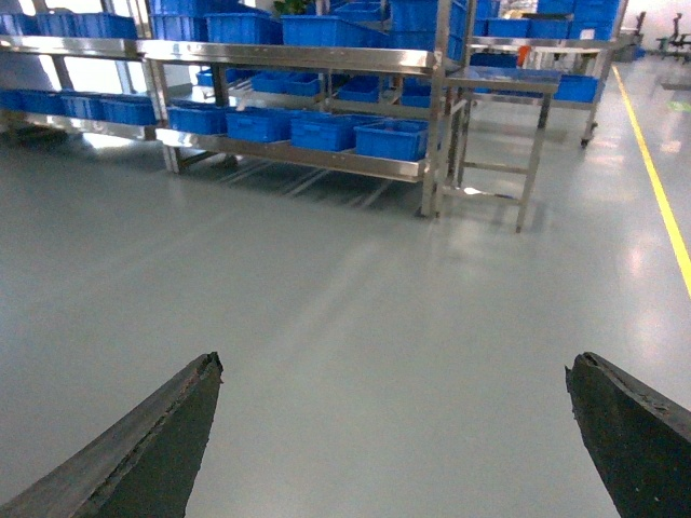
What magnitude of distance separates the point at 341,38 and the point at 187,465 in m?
2.51

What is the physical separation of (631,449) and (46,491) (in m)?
0.10

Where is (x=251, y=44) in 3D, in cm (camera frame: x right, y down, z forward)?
(-55.4, -123.5, 235.5)

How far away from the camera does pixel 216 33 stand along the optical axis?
2413mm

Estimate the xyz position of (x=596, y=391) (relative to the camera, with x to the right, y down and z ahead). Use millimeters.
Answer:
(50, 25, 88)

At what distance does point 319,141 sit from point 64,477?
8.512ft

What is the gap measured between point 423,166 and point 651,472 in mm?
2421

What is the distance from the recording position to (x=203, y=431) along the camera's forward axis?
0.299 ft

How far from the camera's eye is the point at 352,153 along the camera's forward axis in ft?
8.07

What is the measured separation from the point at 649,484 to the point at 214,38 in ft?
9.30

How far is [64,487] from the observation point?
6.2 centimetres

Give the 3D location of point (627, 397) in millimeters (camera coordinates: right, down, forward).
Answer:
(54, 25, 85)

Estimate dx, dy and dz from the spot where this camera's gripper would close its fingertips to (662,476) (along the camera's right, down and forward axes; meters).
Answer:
(0.043, 0.012, -0.028)

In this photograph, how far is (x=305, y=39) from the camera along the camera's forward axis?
226.9 centimetres

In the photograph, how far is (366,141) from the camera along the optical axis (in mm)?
2383

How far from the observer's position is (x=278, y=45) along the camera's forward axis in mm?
2285

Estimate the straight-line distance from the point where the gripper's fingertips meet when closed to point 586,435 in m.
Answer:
0.04

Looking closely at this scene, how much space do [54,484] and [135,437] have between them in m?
0.01

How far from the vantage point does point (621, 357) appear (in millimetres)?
1529

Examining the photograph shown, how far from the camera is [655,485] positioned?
0.244 feet
